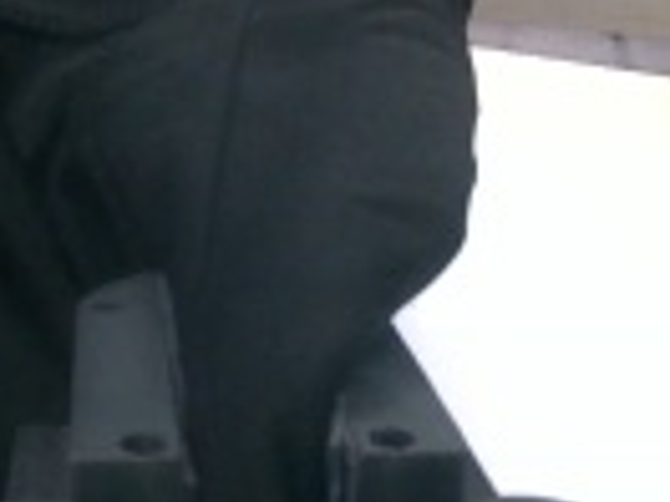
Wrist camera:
Compared with the spot at 631,88, is the spot at 367,200 farther from the camera? Return a boolean.
False
Roughly how far is the spot at 119,408 from the spot at 367,200 in the actual scene? Reply in plain English.
~3.4 centimetres
I want to know how far the spot at 119,408 is from the camera. Reply in plain English.
The spot at 119,408 sits about 8.8 centimetres away.
